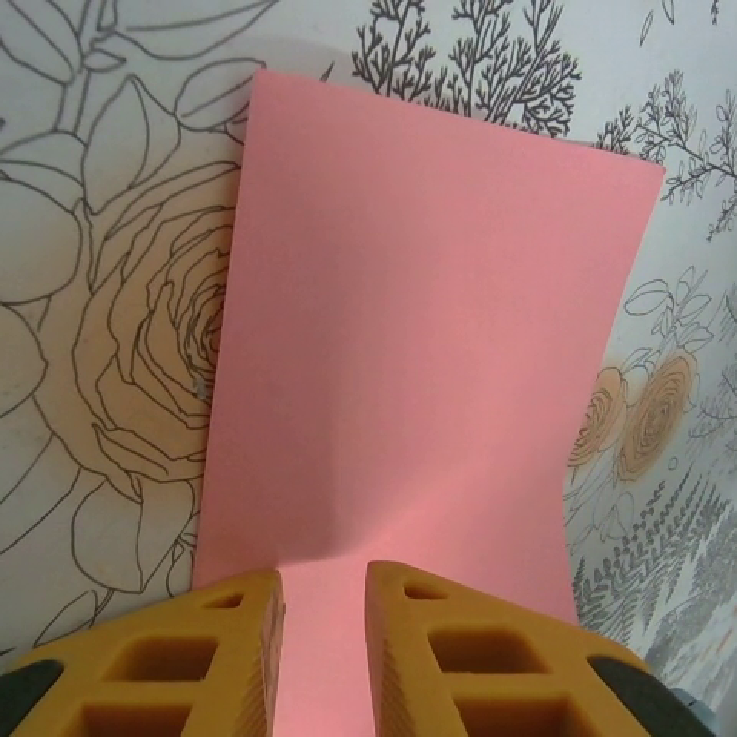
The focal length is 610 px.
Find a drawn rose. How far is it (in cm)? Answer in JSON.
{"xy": [656, 415], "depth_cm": 17.0}
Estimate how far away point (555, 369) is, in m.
0.120
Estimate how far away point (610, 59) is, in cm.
9.7
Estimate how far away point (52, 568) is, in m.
0.068
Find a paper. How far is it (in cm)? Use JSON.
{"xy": [430, 261], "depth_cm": 8.5}
